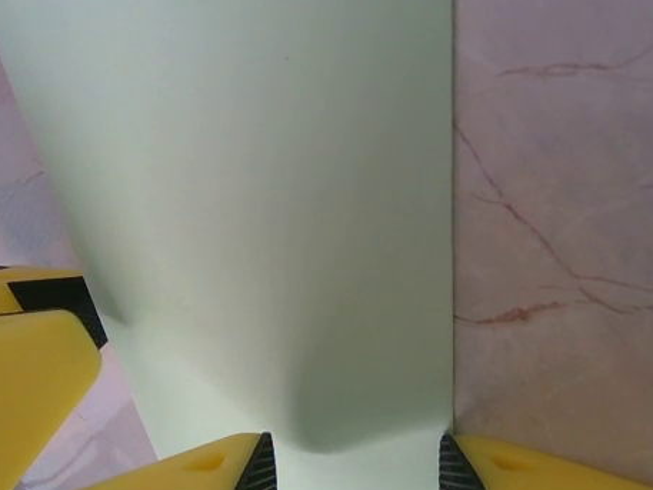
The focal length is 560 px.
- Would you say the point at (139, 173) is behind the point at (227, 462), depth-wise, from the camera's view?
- yes
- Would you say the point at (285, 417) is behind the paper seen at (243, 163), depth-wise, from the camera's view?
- yes
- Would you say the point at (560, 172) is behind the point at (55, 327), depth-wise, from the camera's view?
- no
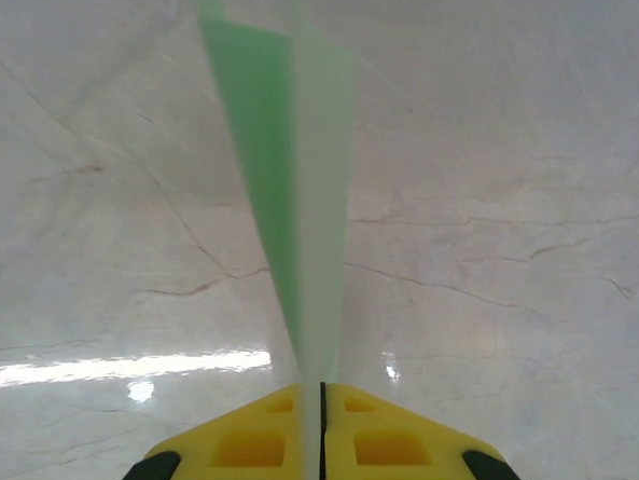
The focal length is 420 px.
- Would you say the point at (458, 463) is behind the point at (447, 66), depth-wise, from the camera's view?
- no
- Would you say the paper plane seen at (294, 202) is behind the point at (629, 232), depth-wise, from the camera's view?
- no
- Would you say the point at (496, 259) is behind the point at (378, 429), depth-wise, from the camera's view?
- yes
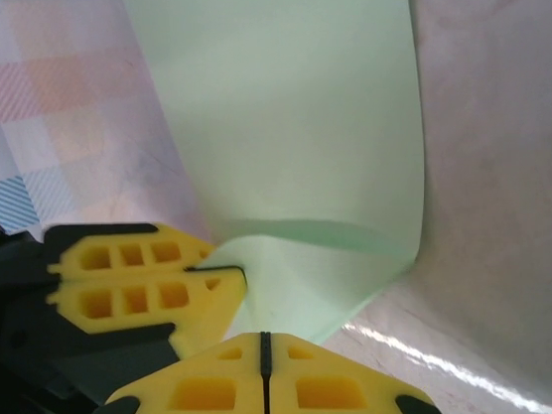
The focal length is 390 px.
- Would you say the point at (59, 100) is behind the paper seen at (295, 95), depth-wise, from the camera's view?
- yes
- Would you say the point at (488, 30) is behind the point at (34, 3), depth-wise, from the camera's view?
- no
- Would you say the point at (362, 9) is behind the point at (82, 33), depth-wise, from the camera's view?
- no
